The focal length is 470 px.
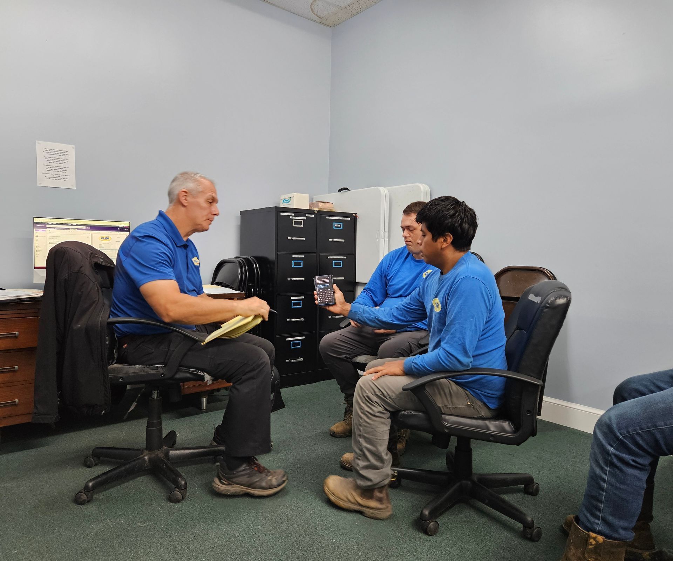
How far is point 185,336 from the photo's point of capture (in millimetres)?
1813

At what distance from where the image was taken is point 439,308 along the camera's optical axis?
1.68 m

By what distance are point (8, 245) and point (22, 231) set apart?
0.11 metres

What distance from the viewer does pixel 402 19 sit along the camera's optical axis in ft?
11.9

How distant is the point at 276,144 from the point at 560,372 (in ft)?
8.91

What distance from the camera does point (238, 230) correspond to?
3.74 metres

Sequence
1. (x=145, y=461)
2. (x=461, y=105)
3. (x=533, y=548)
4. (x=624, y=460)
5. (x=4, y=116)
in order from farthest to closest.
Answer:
(x=461, y=105)
(x=4, y=116)
(x=145, y=461)
(x=533, y=548)
(x=624, y=460)

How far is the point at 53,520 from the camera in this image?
5.39 ft

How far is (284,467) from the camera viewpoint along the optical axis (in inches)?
82.0

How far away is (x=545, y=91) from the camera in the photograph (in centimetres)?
278

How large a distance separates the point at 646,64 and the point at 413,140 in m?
1.52

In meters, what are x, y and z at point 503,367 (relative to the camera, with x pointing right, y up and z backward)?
(0.58, -0.30, -1.65)

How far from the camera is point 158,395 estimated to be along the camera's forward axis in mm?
1956

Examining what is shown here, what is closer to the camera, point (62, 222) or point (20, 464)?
point (20, 464)

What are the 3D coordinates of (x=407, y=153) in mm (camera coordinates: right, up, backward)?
(542, 967, -3592)

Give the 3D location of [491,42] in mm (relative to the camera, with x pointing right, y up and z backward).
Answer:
(999, 1538, -3055)

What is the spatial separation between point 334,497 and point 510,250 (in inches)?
75.4

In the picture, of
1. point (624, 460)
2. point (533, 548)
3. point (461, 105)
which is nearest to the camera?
point (624, 460)

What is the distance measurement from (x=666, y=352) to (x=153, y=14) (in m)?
3.71

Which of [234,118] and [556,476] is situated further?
[234,118]

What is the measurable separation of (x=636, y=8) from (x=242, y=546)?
3.04 metres

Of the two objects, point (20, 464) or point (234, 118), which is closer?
point (20, 464)

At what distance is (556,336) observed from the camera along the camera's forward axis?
1.51 metres
